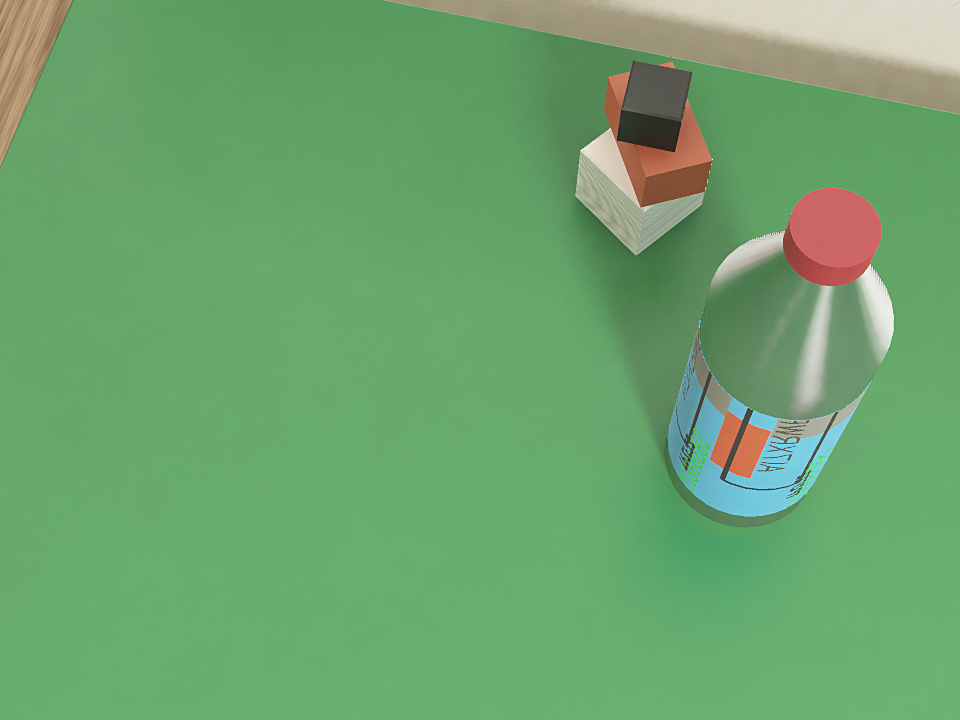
| the block at x=653, y=106 ↔ the surface at x=738, y=450 distance (metres) | 0.155 |
| the surface at x=666, y=189 camera range (metres) | 0.690 |
| the block at x=653, y=106 observed depth (metres) | 0.659 |
| distance between the bottle at x=780, y=362 and the surface at x=418, y=612 (metres) | 0.209 |
| the bottle at x=780, y=362 depth (metres) | 0.543 |
| the surface at x=798, y=46 / the surface at x=905, y=164 distance (metres) | 0.133 |
| range to the surface at x=782, y=415 (metres) | 0.566 |
| which nearer the surface at x=545, y=189 or the surface at x=738, y=450 | surface at x=738, y=450 |
